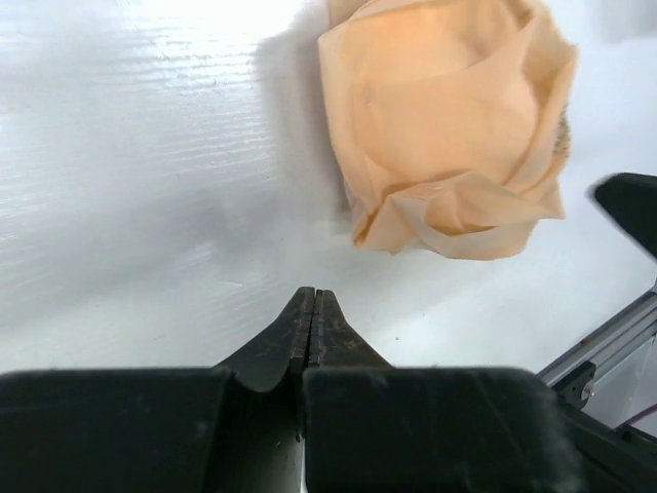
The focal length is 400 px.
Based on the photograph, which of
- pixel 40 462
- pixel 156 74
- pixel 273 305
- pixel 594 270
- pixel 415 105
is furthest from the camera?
pixel 594 270

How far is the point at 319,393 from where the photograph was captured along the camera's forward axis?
0.033 metres

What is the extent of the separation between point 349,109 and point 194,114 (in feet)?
0.202

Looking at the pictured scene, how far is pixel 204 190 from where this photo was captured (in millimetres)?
169

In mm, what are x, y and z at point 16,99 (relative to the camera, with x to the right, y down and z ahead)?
(-100, -49, 127)

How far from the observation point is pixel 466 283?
0.296 m

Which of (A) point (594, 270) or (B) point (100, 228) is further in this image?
(A) point (594, 270)

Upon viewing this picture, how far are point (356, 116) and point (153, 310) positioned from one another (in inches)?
4.68

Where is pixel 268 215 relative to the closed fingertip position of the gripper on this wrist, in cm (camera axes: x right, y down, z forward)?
(-2.4, -3.4, 4.0)

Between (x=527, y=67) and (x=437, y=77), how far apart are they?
2.00 inches

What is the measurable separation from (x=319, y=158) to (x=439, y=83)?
6.3cm

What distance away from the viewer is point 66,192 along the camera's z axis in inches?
5.57

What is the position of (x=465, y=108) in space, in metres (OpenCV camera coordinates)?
(0.057, -0.061, 0.171)

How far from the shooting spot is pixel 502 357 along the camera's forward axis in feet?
1.196

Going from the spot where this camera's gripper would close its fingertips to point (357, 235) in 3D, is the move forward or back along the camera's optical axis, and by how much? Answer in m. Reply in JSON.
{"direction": "forward", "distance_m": 0.040}

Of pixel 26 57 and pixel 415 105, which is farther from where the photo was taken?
pixel 415 105

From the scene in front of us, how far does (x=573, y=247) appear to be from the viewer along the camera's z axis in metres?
0.374

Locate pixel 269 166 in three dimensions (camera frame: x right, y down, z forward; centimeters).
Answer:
(-2.8, -3.9, 18.2)

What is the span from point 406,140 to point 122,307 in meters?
0.137

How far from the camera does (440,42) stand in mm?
161

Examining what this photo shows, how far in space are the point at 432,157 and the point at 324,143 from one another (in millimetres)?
52

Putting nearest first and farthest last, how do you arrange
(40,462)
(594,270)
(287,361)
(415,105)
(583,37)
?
1. (40,462)
2. (287,361)
3. (415,105)
4. (583,37)
5. (594,270)

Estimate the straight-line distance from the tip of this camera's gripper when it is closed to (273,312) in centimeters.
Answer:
6.5

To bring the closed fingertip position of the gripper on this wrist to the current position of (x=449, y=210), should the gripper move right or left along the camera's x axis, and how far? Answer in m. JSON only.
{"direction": "right", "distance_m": 0.059}

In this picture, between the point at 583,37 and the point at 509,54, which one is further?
the point at 583,37

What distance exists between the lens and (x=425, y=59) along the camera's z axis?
0.162 metres

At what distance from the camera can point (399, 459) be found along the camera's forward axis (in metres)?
0.029
